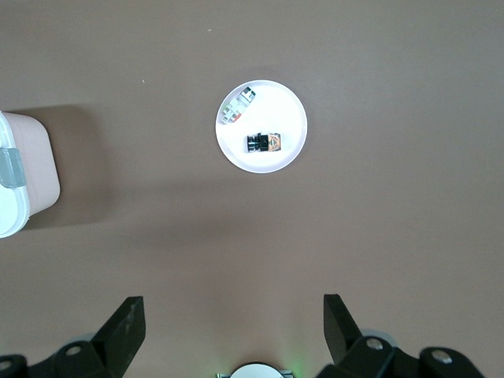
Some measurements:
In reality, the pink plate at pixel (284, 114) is 18.6 cm wide.
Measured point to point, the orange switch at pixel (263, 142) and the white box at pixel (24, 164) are 44.0 cm apart.
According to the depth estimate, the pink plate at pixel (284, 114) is 62.1 cm from the camera.
